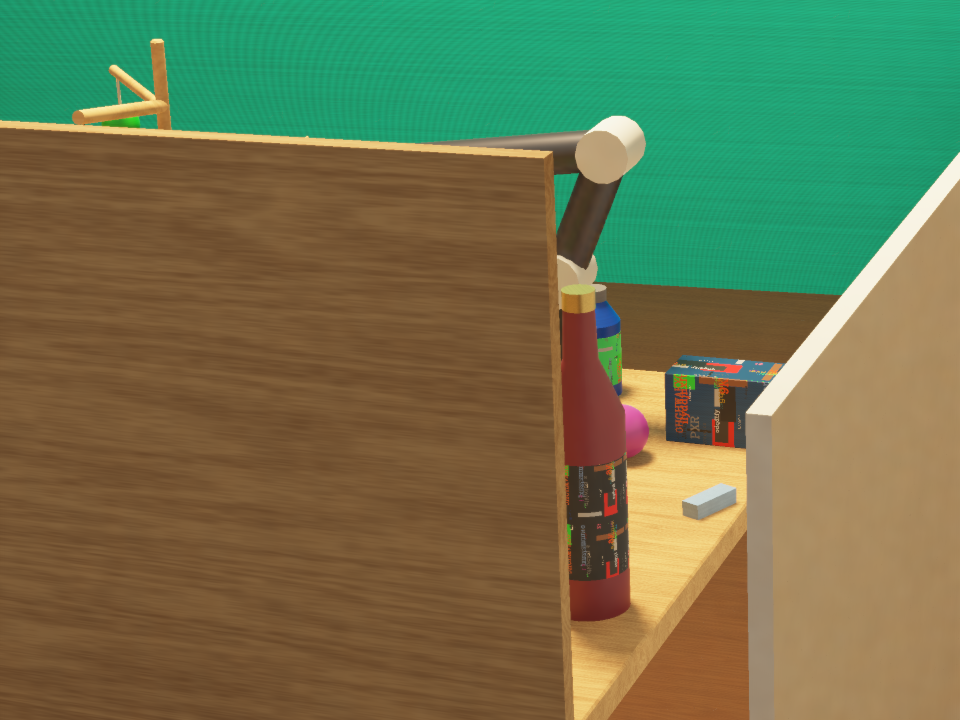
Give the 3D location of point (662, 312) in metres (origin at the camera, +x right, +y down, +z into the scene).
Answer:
(0.392, -0.102, 5.557)

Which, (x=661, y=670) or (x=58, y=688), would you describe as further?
(x=661, y=670)

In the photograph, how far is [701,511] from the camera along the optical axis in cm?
253.1

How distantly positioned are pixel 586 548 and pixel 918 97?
3.303 meters

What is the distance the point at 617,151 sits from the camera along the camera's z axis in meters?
2.660

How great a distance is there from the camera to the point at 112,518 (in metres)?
2.170

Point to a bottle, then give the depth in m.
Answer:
(593, 468), 2.275 m

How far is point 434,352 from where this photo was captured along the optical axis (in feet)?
6.574

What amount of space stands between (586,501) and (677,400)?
1.487ft

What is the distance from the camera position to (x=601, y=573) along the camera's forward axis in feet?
7.576

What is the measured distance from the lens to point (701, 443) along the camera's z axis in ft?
8.929

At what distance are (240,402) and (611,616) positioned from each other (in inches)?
17.33

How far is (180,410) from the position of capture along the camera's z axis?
210.9 centimetres

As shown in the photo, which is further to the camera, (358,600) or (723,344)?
(723,344)

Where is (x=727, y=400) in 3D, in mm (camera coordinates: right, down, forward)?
(258, 42, 2694)

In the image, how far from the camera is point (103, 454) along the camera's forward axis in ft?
7.062

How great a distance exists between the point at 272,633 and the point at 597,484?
1.076 feet
